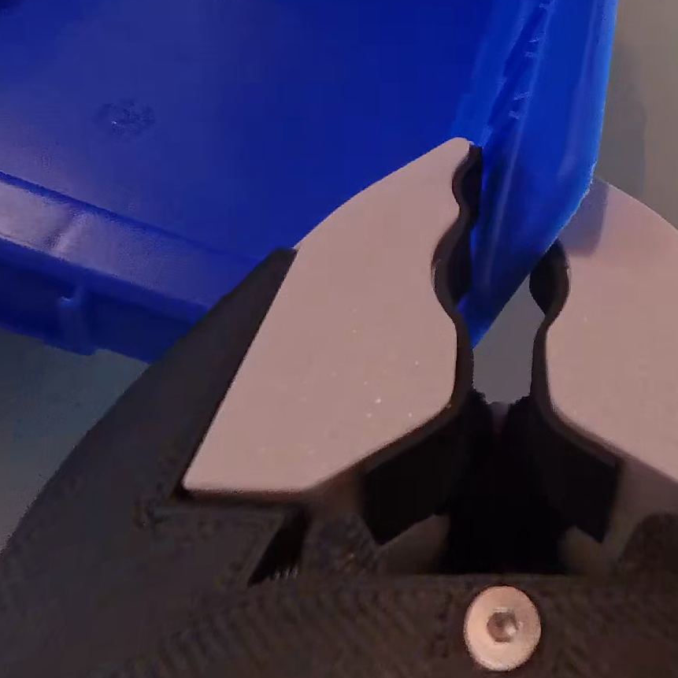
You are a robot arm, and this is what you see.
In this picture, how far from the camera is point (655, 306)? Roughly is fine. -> Around 0.08 m.
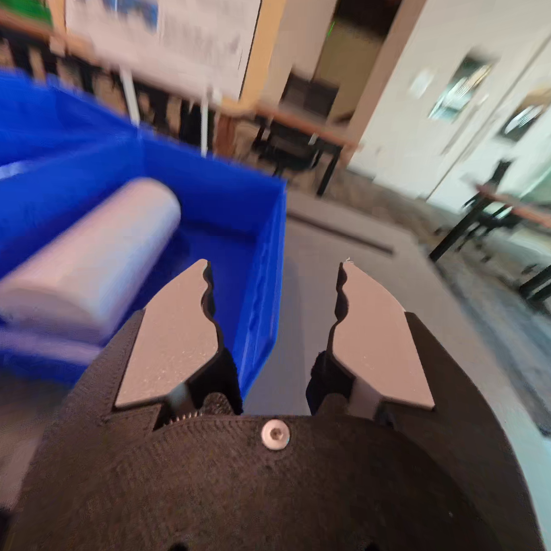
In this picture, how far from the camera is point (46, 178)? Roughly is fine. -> Around 0.19 m.
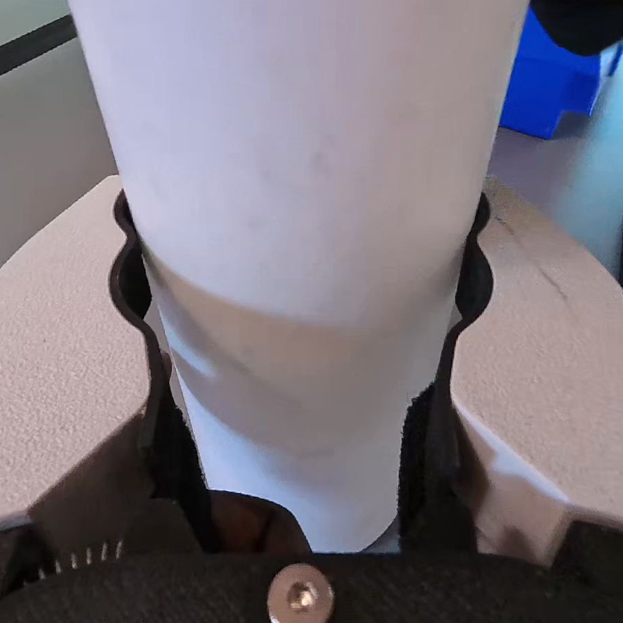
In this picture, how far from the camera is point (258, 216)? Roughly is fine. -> Around 0.08 m.
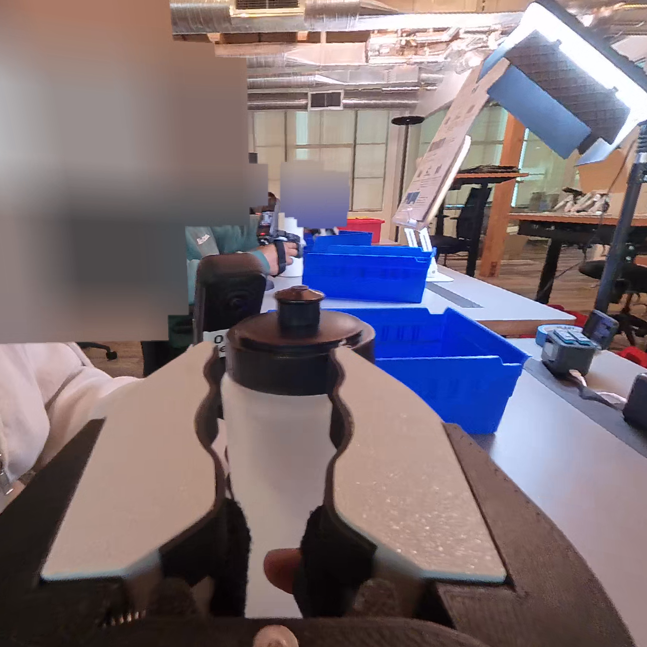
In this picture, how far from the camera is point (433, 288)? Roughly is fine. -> Around 1.13 m.
